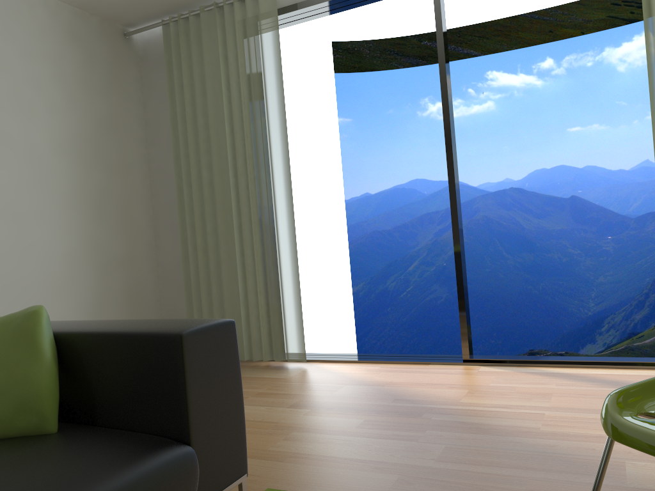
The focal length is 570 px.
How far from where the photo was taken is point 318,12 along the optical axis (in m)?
3.96

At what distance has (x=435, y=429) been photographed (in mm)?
2377

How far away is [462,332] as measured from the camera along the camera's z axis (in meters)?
3.53

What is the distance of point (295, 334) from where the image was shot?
12.7ft

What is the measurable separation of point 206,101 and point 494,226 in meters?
6.39

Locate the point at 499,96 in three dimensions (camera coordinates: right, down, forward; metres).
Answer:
(2.80, -2.44, 9.26)

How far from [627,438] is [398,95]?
9074mm

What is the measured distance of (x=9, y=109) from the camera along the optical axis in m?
3.53

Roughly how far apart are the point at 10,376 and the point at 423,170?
8.66m

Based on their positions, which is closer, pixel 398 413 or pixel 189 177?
pixel 398 413

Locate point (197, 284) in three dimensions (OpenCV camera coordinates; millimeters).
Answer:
(-968, 289, 4240)

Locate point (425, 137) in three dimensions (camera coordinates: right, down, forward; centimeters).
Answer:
(166, -184, 962)

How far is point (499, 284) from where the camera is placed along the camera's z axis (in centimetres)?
936

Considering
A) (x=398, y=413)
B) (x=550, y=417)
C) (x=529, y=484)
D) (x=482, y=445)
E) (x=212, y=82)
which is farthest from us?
(x=212, y=82)

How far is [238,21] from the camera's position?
3966 mm

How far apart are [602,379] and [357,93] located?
24.8 feet

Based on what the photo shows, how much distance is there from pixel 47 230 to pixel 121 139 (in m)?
0.98

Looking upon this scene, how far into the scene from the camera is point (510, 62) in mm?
9177

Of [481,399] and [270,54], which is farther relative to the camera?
[270,54]

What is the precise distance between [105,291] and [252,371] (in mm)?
1243

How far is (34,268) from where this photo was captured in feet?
11.8

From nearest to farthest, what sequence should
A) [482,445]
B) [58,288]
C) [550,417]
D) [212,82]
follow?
[482,445]
[550,417]
[58,288]
[212,82]

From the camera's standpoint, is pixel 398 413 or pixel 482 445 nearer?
pixel 482 445
